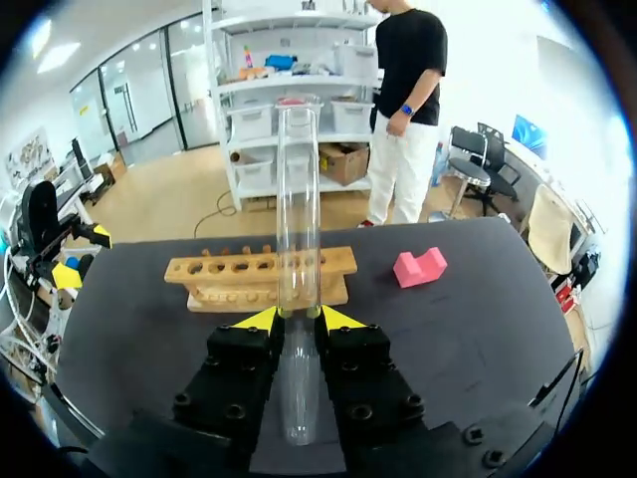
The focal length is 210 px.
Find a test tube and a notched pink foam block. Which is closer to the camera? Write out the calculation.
Test tube: pixel (297, 161), depth ≈ 10.5 cm
Notched pink foam block: pixel (423, 269), depth ≈ 30.5 cm
Comparison: 10.5 < 30.5
Closer to the camera: test tube
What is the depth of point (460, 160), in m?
1.200
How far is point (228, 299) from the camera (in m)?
0.279
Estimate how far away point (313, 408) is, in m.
0.081
